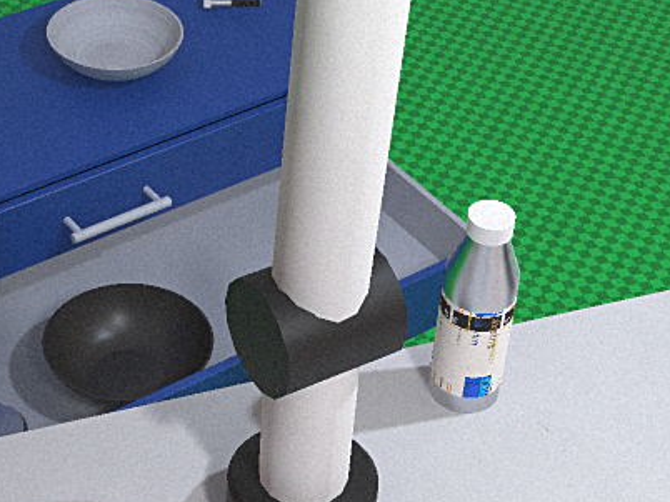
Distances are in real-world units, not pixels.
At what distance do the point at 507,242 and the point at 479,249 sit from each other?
19 millimetres

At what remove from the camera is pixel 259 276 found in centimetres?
96.5

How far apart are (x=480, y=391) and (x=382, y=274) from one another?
0.217 metres

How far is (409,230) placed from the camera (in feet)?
6.772

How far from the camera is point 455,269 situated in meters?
1.110

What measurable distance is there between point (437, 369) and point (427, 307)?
74.9 centimetres

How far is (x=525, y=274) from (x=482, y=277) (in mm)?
1405

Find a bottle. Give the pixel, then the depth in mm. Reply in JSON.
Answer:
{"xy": [475, 312], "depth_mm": 1115}

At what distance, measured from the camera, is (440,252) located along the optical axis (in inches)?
79.73

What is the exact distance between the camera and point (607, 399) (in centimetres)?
119.3

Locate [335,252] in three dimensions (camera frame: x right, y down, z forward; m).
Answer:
(0.000, 0.001, 0.920)

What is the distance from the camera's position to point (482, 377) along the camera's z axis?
1.154 meters

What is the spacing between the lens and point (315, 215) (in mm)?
903

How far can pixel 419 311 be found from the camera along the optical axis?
6.256ft

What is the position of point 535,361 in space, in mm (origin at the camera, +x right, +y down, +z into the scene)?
(141, 77, 1218)
